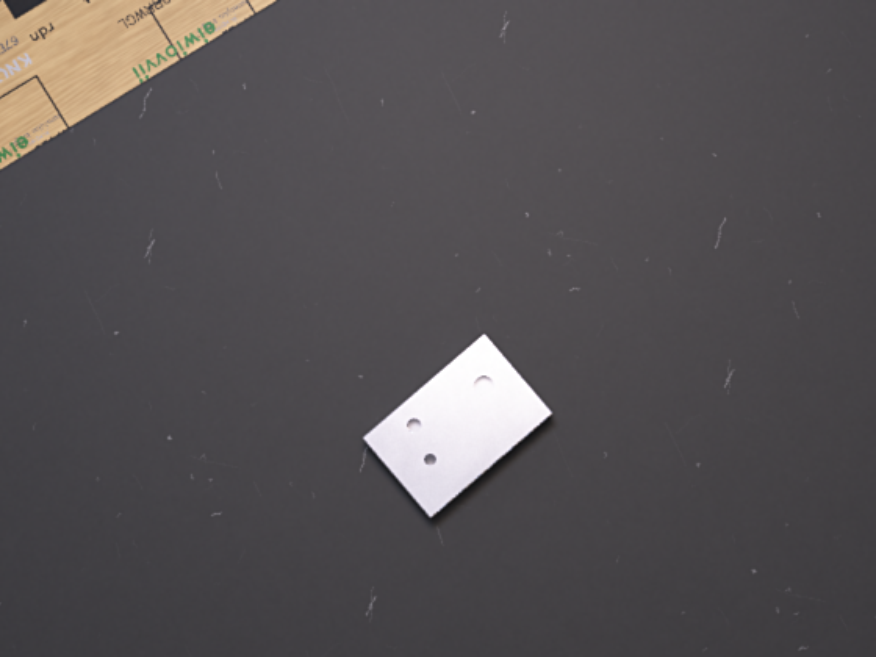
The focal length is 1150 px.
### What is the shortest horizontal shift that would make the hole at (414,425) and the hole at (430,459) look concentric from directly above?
2 cm

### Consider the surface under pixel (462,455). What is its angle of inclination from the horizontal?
0°

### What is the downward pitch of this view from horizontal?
84°

